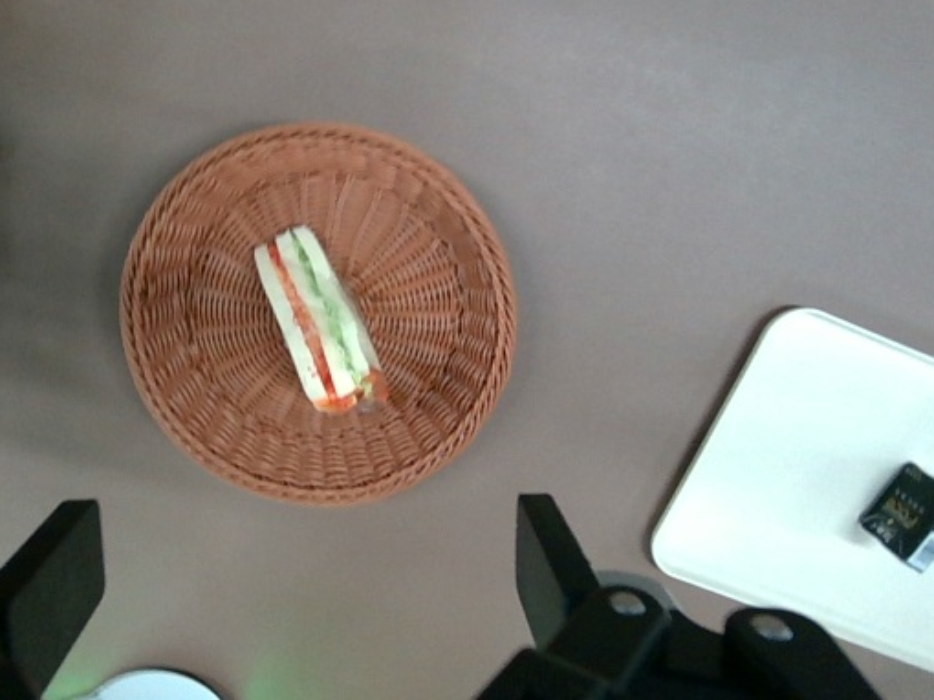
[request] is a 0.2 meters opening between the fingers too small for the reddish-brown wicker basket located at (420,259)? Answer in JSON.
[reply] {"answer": true}
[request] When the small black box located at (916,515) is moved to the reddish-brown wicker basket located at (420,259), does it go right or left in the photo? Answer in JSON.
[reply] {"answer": "left"}
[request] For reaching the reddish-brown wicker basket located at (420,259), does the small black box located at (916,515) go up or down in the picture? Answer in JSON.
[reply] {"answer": "up"}
